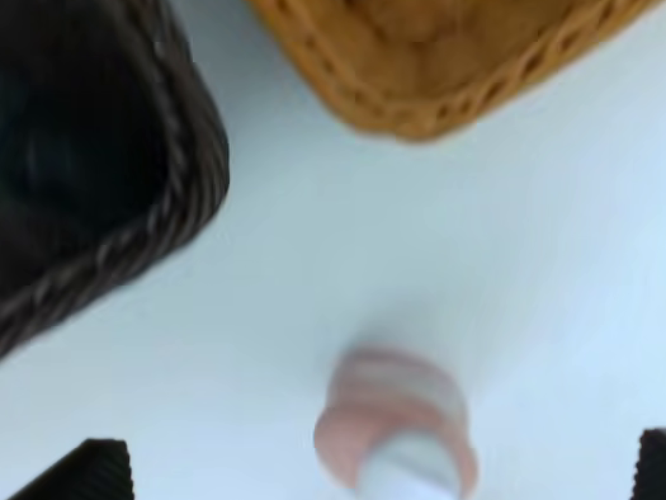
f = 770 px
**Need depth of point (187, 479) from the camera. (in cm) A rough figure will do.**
30 centimetres

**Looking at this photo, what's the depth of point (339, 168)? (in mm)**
292 millimetres

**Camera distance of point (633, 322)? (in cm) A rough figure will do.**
29 centimetres

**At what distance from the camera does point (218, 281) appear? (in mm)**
297 millimetres

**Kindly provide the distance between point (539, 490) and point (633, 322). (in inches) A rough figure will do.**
3 inches

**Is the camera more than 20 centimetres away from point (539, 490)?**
yes

